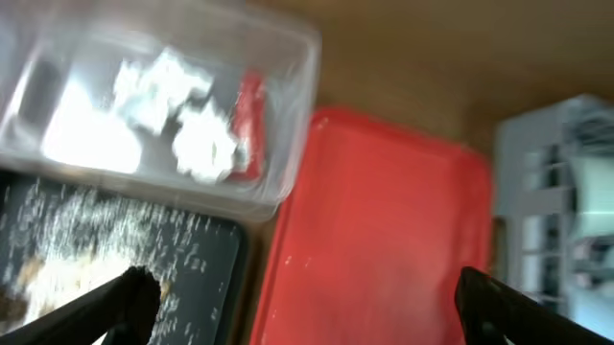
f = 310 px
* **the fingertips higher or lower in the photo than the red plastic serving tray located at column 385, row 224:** Lower
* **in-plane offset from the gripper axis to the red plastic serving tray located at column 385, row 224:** Right 4.1 inches and down 6.9 inches
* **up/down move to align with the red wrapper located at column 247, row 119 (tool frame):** Down 1.4 inches
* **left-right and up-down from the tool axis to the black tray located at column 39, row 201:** Left 11.1 inches and down 3.8 inches
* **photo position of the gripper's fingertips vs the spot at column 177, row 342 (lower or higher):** Higher
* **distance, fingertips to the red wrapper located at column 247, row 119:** 12.2 inches
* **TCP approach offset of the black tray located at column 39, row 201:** 8.1 inches
